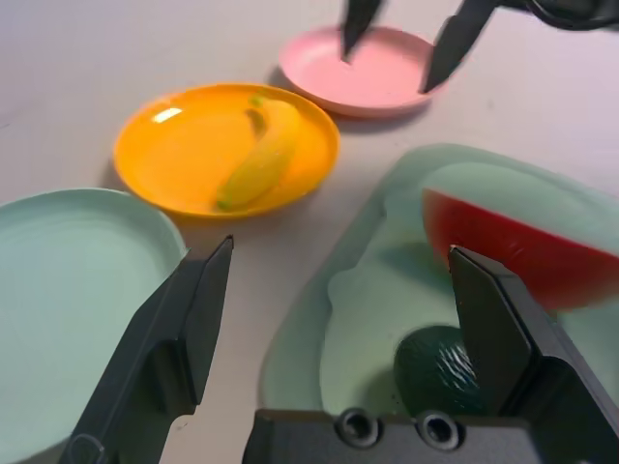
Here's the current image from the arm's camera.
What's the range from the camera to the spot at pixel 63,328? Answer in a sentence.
The spot at pixel 63,328 lies at roughly 0.242 meters from the camera.
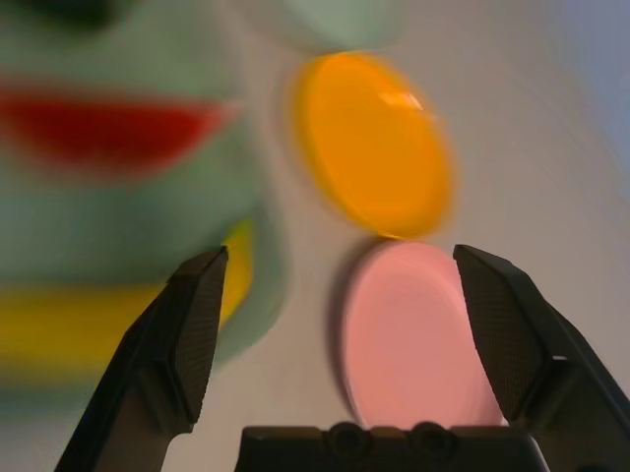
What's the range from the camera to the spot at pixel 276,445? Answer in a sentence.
The spot at pixel 276,445 lies at roughly 0.064 meters from the camera.
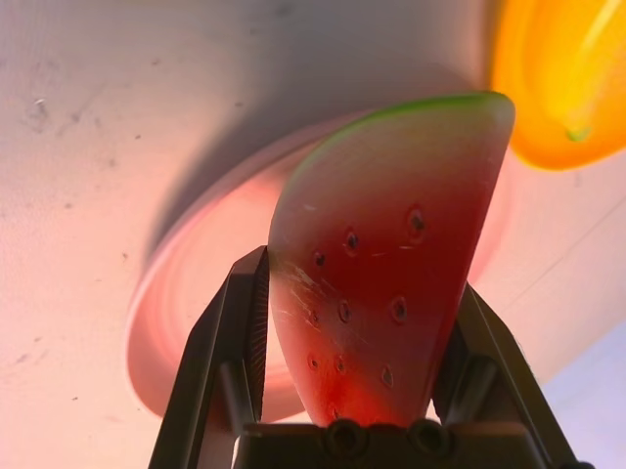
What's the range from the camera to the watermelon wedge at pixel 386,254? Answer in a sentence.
The watermelon wedge at pixel 386,254 lies at roughly 0.085 meters from the camera.
